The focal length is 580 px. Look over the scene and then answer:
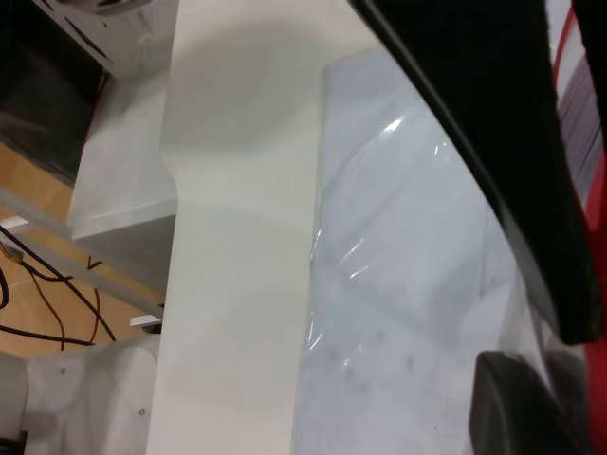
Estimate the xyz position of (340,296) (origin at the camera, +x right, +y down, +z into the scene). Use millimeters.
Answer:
(23, 36, 322)

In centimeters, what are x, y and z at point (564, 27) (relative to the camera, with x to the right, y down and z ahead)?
(13.1, -10.0, 28.5)

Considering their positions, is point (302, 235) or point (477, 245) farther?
point (302, 235)

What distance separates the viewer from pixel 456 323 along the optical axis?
0.928 ft

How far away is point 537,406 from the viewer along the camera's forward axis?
0.327 ft

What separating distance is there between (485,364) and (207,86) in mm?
389

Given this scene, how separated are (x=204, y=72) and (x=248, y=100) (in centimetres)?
6.4

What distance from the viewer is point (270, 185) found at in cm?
38.3

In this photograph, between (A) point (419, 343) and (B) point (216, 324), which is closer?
(A) point (419, 343)

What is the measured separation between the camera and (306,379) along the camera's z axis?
0.31 m

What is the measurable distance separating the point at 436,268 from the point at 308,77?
0.18 metres

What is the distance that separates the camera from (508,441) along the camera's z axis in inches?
3.54

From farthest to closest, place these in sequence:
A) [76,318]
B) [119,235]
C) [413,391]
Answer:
[76,318] > [119,235] > [413,391]

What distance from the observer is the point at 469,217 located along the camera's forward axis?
1.001ft

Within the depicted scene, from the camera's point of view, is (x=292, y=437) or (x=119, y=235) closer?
(x=292, y=437)

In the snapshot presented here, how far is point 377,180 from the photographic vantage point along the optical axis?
1.126 feet

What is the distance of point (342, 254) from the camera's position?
333mm

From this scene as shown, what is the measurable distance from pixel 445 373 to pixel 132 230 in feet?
2.72

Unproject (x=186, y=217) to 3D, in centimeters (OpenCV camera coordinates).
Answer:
(-7.9, -1.1, 40.8)

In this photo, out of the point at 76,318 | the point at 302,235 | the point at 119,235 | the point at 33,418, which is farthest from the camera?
the point at 76,318

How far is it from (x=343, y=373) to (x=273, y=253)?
0.09 m

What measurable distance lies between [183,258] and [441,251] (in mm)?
177

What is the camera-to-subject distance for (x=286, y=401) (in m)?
0.31
